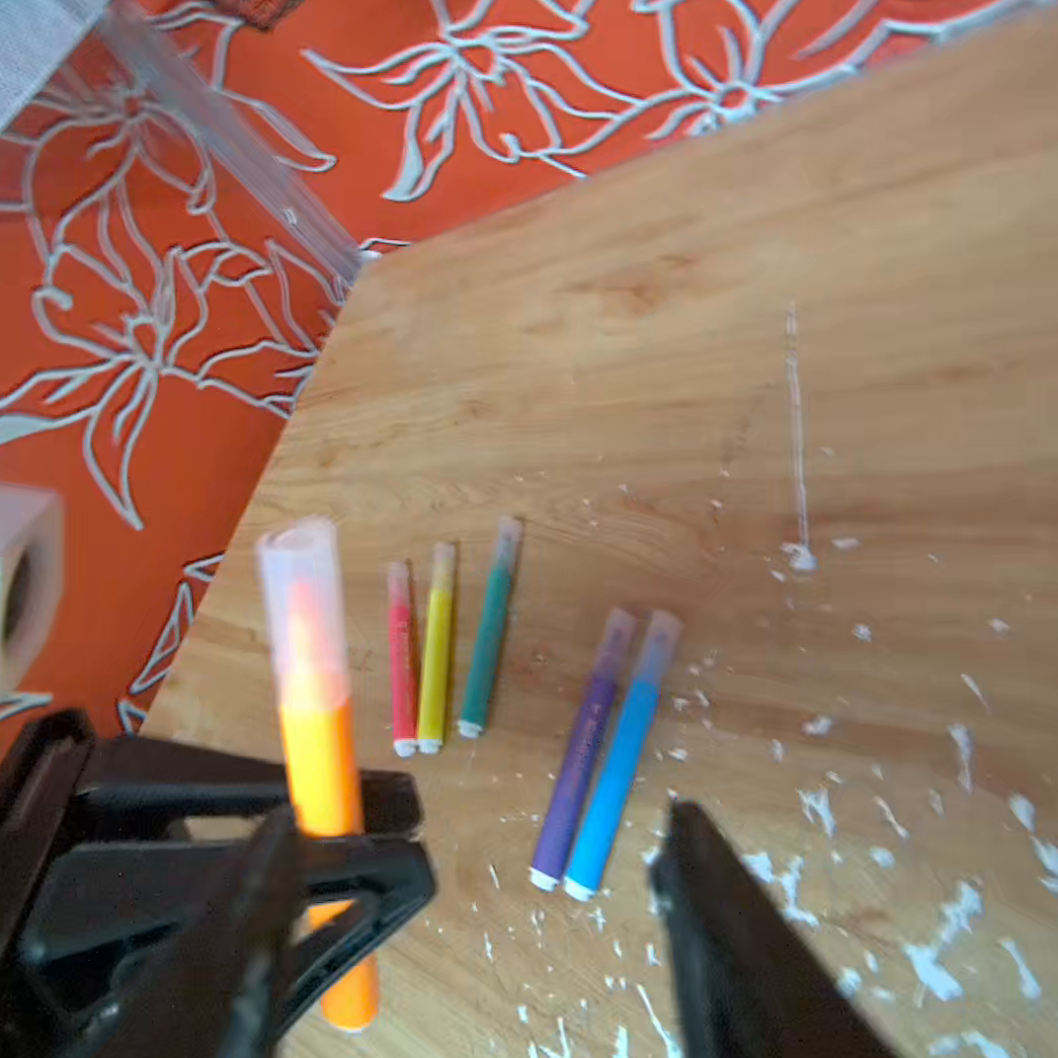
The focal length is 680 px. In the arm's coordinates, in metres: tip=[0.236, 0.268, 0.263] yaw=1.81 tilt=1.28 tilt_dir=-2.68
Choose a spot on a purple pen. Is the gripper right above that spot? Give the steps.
Purple pen: at (578, 760)
Going straight down, the gripper lands at: (899, 1004)
Gap right in the picture ≈ -0.111 m
Gap up in the picture ≈ 0.100 m
Picture right, in the arm's axes = (cos(yaw), sin(yaw)) = (cos(1.81), sin(1.81)) = (-0.237, 0.972)
Picture up, in the arm's axes = (-sin(yaw), cos(yaw)) = (-0.972, -0.237)
Move = gap right · picture right + gap up · picture up = -0.111 · (-0.237, 0.972) + 0.100 · (-0.972, -0.237) = (-0.071, -0.132) m
New position = tip + move = (0.236, 0.268) + (-0.071, -0.132) = (0.165, 0.136) m
Distance to move = √((-0.071)² + (-0.132)²) = 0.150 m
Lined up (within 0.02 m)? 0.150 ≥ 0.02, so no
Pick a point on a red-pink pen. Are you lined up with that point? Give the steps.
Red-pink pen: at (396, 570)
Going straight down, the gripper lands at: (899, 1004)
Gap right in the picture ≈ -0.248 m
Gap up in the picture ≈ 0.259 m
Picture right, in the arm's axes = (cos(yaw), sin(yaw)) = (cos(1.81), sin(1.81)) = (-0.237, 0.972)
Picture up, in the arm's axes = (-sin(yaw), cos(yaw)) = (-0.972, -0.237)
Move = gap right · picture right + gap up · picture up = -0.248 · (-0.237, 0.972) + 0.259 · (-0.972, -0.237) = (-0.193, -0.302) m
New position = tip + move = (0.236, 0.268) + (-0.193, -0.302) = (0.043, -0.034) m
Distance to move = √((-0.193)² + (-0.302)²) = 0.358 m
Lined up (within 0.02 m)? 0.358 ≥ 0.02, so no
